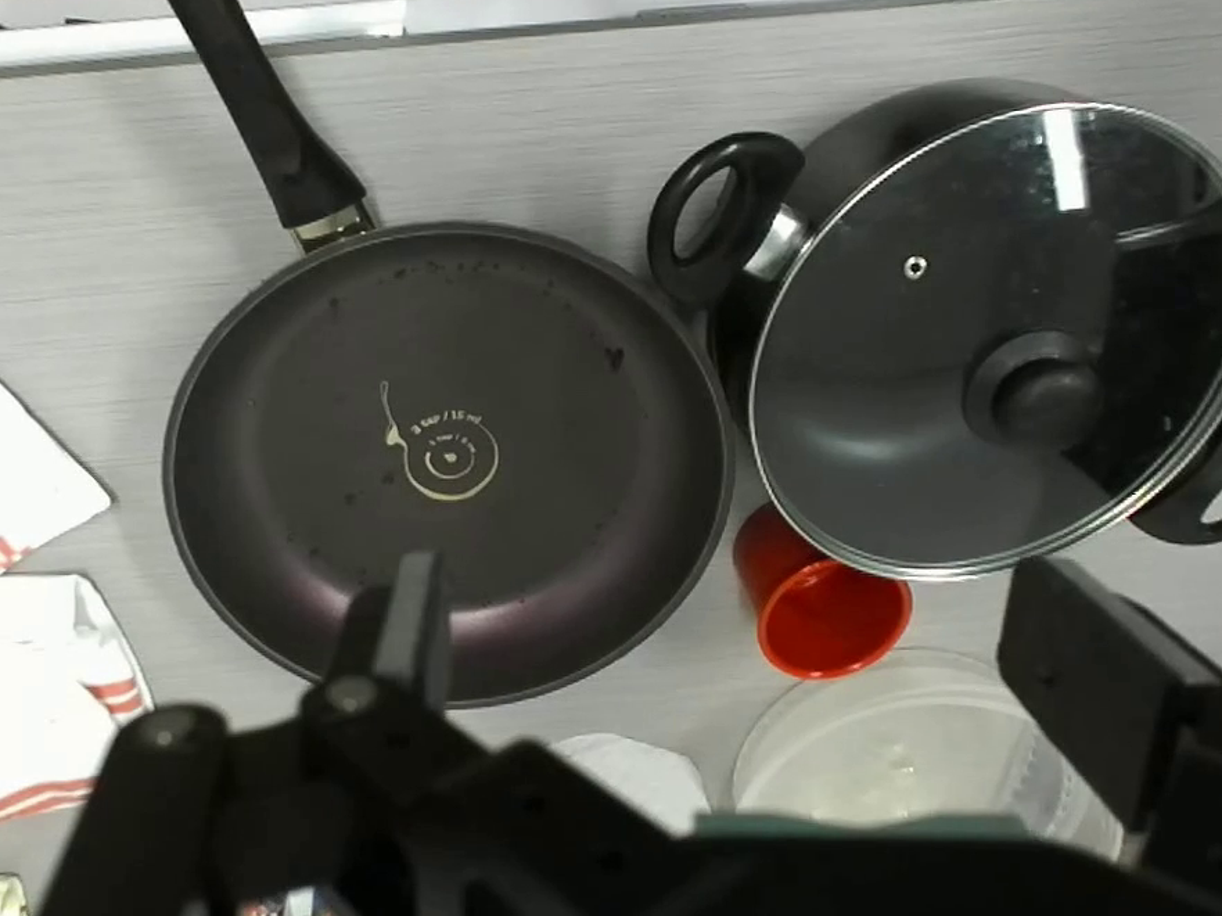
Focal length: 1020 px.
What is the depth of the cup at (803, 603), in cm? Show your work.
True size ≈ 10.7 cm
Endpoints: (734, 563), (886, 652)
Apparent size = √((886 − 734)² + (652 − 563)²) = 176 px
Distance from the camera = focal length × true size / apparent size = 1020 × 10.7 / 176 = 62.0 cm
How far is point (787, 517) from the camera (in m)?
0.525
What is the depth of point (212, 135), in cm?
51.2
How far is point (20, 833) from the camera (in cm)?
76.1
